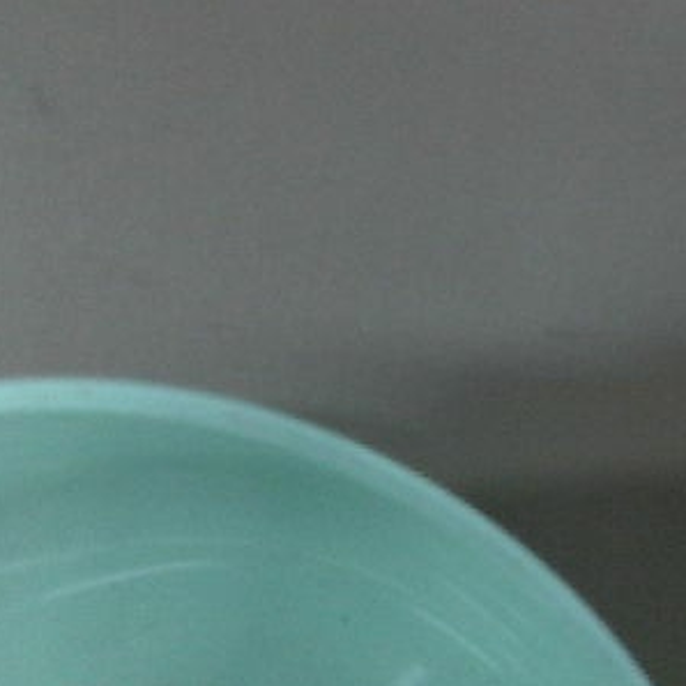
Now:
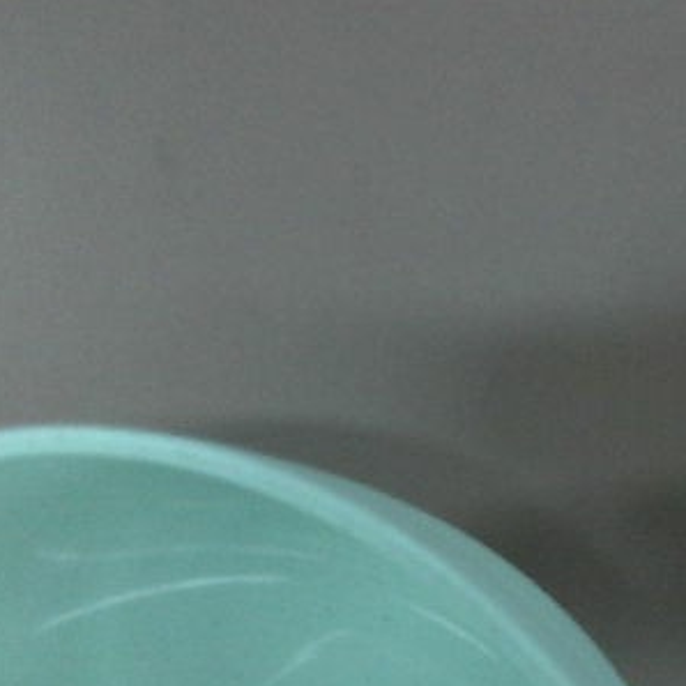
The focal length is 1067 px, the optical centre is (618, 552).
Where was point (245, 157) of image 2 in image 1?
[141, 116]
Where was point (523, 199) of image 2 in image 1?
[458, 167]
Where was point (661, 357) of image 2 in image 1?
[614, 349]
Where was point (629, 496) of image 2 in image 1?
[577, 506]
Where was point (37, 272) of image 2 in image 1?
out of view
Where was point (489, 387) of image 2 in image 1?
[417, 381]
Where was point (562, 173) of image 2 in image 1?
[503, 139]
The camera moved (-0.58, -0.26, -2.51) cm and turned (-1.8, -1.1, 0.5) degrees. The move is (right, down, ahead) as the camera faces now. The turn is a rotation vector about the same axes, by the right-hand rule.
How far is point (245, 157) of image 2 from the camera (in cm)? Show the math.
In image 1: (141, 116)
Lens distortion: small
With the camera's turn undone = (141, 116) rotated by (1.8, 1.1, -0.5) degrees = (155, 84)
Parallax in x = 155 − 245 = -90 px
Pixels from centre = 155 − 618 = -463 px
Depth = (focal length × move right − pixels from centre × move ahead) / parallax = (1067 × (-0.58) − (-463) × (-2.51)) / (-90) = (-618.86 − 1162.13) / (-90) = -1780.99 / (-90) = 19.8 cm
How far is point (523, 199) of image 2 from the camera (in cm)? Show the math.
In image 1: (458, 167)
Lens distortion: small
With the camera's turn undone = (458, 167) rotated by (1.8, 1.1, -0.5) degrees = (474, 131)
Parallax in y = 131 − 199 = -68 px
Pixels from centre = 131 − 552 = -421 px
Depth = (focal length × move down − pixels from centre × move ahead) / parallax = (1067 × (-0.26) − (-421) × (-2.51)) / (-68) = (-277.42 − 1056.71) / (-68) = -1334.13 / (-68) = 19.6 cm
